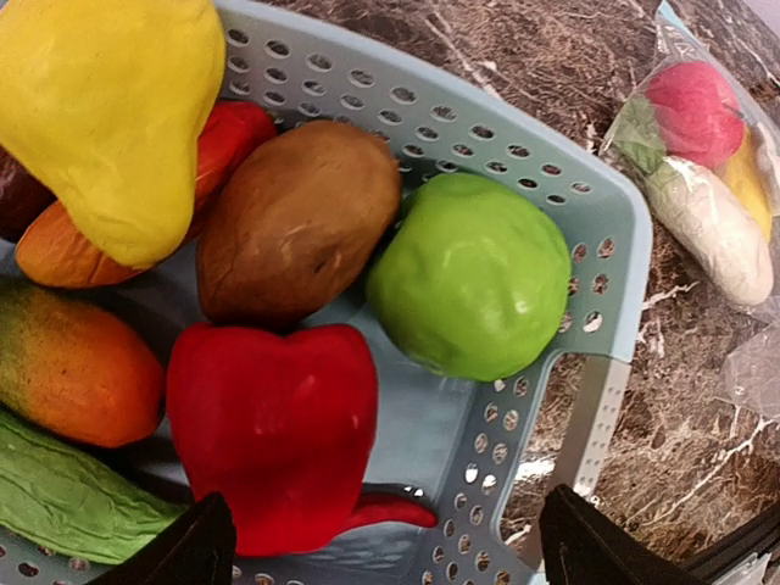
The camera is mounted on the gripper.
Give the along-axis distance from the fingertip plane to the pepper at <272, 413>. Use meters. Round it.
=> About 0.03 meters along the axis.
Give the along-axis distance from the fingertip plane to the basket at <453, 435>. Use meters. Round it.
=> About 0.08 meters along the axis.
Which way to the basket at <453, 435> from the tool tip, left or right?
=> Should be right.
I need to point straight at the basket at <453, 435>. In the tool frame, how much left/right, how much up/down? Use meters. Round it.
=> The gripper should go 0.03 meters right and 0.05 meters down.
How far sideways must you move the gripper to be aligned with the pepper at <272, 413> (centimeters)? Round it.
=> I'd say 3 centimeters left.
